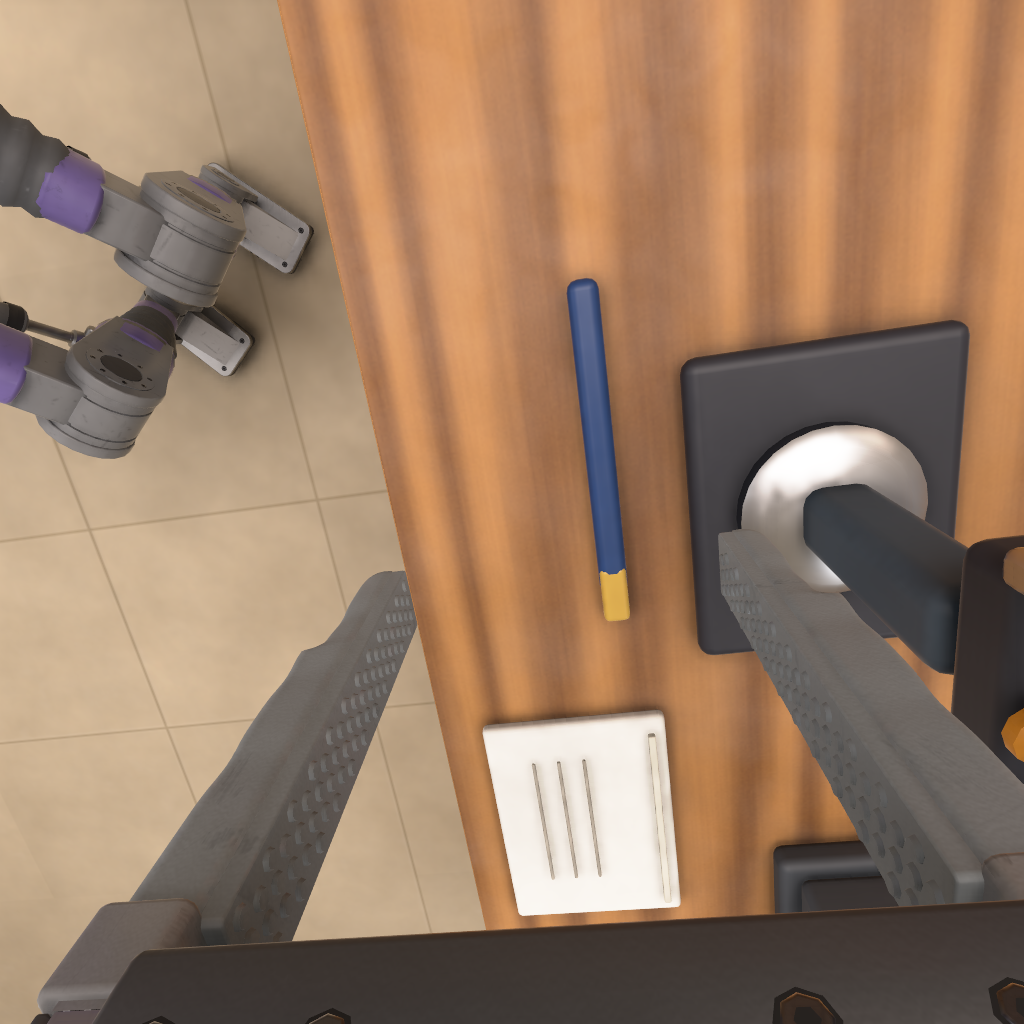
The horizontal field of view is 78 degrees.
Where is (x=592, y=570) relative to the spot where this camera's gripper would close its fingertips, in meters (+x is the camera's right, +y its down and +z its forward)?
(0.028, 0.012, 0.156)

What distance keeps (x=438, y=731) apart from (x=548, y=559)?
3.556 ft

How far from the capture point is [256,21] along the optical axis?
0.914 metres

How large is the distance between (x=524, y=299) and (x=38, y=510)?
1281 mm

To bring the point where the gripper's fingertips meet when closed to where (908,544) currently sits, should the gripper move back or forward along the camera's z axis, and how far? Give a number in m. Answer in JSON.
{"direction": "forward", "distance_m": 0.044}

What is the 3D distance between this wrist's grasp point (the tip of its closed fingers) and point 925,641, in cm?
11.4

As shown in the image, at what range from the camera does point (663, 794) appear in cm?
35.6

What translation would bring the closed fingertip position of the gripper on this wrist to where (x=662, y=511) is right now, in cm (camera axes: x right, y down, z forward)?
(6.1, -1.8, 14.3)

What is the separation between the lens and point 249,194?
93.6 cm

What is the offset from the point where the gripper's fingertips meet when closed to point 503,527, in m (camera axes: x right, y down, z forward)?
(-0.017, -0.010, 0.151)

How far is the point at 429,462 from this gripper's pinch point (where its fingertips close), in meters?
0.158

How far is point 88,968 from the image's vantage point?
68mm

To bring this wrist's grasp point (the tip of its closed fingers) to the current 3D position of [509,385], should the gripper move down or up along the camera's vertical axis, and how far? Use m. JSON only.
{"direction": "up", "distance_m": 0.077}

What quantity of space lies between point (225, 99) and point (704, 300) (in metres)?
0.995

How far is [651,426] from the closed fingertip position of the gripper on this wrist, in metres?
0.152

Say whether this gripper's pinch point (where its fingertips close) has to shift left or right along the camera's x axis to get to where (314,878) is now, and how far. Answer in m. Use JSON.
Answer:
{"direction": "left", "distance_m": 0.043}

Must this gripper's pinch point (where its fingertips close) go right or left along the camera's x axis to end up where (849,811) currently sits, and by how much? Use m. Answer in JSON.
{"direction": "right", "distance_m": 0.037}

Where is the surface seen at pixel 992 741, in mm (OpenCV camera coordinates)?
(122, 58, 162)

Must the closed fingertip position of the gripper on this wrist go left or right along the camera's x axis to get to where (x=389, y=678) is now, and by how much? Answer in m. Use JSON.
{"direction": "left", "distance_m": 0.041}

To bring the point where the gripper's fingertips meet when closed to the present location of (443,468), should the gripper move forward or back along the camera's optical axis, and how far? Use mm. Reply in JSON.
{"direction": "forward", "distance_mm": 143}
